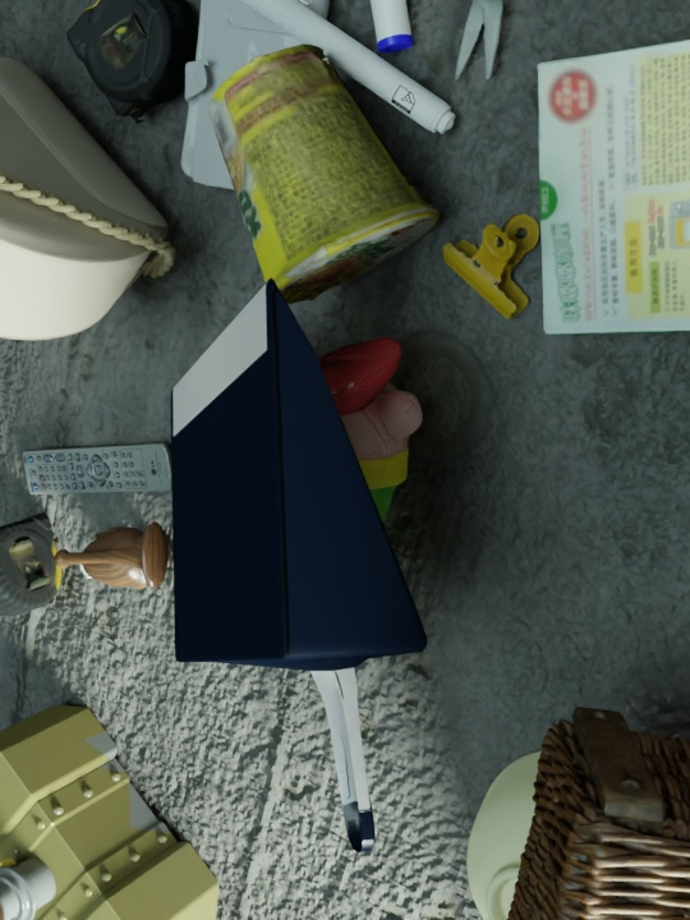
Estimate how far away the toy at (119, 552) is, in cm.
75.8
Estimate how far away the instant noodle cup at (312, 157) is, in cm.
60.7
